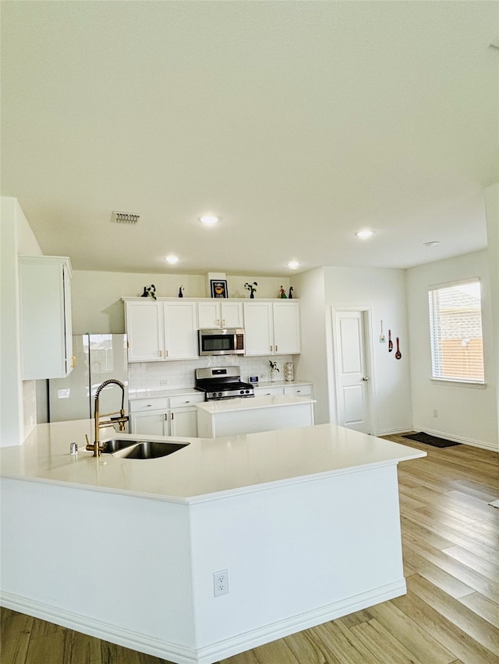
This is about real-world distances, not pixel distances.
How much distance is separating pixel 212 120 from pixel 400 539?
2.52m

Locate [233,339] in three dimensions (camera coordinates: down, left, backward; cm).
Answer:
(11, 24, -566)

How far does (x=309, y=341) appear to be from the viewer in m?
5.95

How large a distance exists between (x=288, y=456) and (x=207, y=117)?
185cm

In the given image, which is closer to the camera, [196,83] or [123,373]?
[196,83]

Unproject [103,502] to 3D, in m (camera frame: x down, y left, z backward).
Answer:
(0.87, 0.74, -1.95)

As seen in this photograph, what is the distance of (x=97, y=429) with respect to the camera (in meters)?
2.33

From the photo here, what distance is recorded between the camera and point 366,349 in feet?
19.3

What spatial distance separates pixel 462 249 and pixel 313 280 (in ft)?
6.51

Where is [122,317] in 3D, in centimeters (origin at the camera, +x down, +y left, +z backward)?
(-21, 181, -549)

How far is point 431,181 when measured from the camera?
2.67 m

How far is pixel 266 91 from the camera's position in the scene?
164 centimetres

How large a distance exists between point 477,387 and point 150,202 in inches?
182

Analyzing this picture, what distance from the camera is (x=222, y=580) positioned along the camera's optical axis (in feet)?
6.03

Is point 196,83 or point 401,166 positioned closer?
point 196,83

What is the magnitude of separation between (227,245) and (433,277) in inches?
129

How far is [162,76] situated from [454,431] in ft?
18.3

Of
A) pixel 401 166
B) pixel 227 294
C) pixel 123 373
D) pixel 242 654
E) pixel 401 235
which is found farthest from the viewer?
pixel 227 294

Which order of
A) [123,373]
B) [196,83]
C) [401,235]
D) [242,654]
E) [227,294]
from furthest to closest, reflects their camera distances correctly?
[227,294] → [123,373] → [401,235] → [242,654] → [196,83]

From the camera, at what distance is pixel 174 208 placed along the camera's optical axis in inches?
117

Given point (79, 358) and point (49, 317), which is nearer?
point (49, 317)

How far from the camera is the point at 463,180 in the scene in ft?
8.77

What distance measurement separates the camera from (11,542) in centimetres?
217
